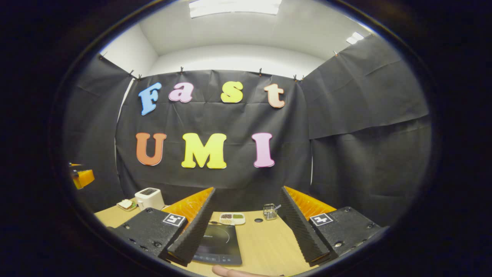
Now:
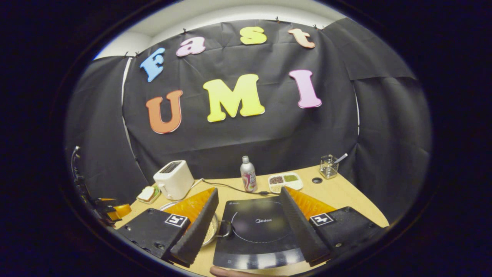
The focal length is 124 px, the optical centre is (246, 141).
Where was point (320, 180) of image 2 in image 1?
[261, 220]
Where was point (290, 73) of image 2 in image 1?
[252, 135]
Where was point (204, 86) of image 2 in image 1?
[183, 136]
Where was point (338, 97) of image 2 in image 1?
[294, 156]
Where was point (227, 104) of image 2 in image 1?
[198, 156]
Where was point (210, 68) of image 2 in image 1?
[191, 120]
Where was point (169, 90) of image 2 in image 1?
[156, 131]
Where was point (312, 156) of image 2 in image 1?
[260, 203]
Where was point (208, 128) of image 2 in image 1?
[181, 171]
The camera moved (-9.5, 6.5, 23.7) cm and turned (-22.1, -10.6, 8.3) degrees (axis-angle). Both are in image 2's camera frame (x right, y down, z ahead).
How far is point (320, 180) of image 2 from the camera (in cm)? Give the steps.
Same point in image 1: (261, 220)
Lens distortion: too large to triangulate
Depth ≈ 52.1 cm
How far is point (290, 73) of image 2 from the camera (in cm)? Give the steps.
Same point in image 1: (252, 135)
Lens distortion: too large to triangulate
Depth ≈ 71.3 cm
